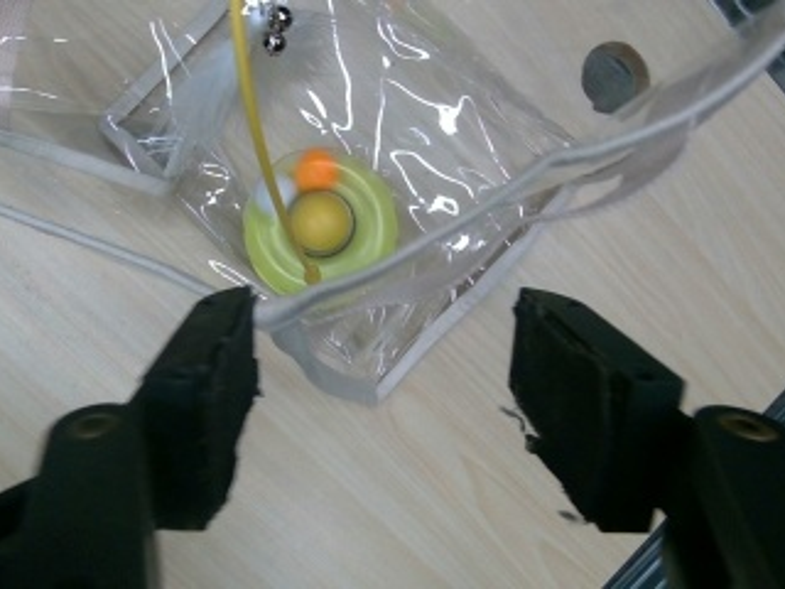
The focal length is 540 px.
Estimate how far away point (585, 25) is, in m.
0.355
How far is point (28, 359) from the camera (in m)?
0.331
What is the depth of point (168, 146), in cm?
32.6
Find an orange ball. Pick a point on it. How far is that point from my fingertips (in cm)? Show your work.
Where the fingertips would meet: at (379, 325), depth ≈ 11.2 cm
Orange ball: at (315, 175), depth ≈ 29.4 cm
Forward = object depth - fingertip depth = 29.4 - 11.2 = 18.2 cm
Right of the fingertips ≈ -2.1 cm
Down from the fingertips ≈ -7.2 cm
Total distance = √(forward² + right² + down²) = √(18.2² + (-2.1)² + (-7.2)²) = 19.7 cm
